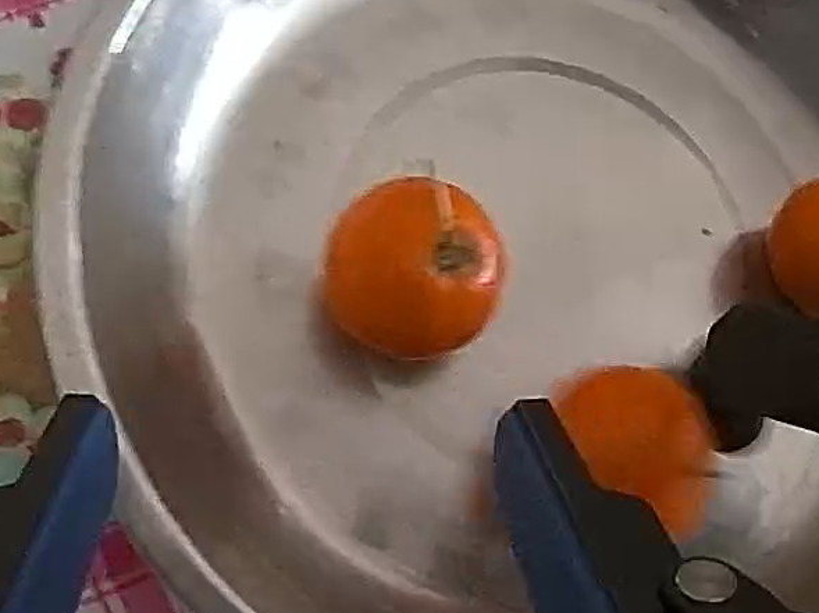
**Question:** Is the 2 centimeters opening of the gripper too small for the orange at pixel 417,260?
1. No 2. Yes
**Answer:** 2

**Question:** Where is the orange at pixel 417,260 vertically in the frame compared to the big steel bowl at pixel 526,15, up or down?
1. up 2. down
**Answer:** 2

